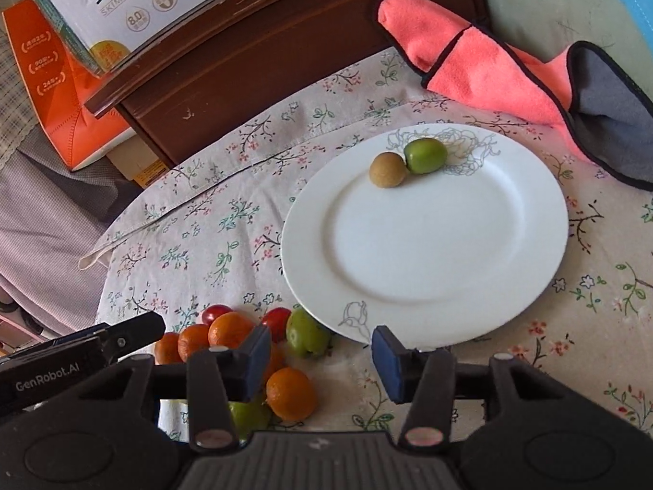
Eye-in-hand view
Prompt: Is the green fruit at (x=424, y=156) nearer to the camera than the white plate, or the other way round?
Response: Closer: the white plate

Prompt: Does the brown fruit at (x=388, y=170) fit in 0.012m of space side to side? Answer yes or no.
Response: No.

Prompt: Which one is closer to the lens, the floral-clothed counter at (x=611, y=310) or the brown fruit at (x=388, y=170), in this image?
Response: the floral-clothed counter

